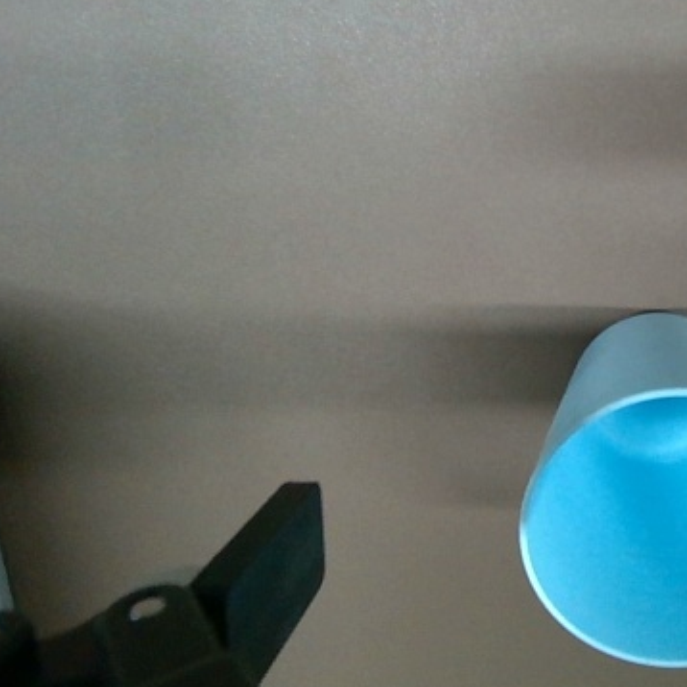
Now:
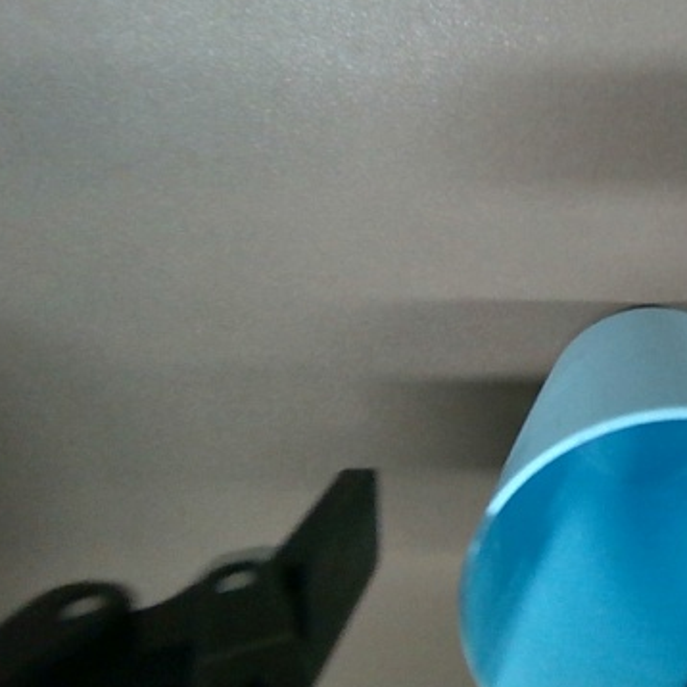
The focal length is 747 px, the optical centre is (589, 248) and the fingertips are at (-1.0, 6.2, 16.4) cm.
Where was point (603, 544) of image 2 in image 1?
[617, 496]
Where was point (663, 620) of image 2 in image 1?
[675, 568]
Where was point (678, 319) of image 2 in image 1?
[679, 321]
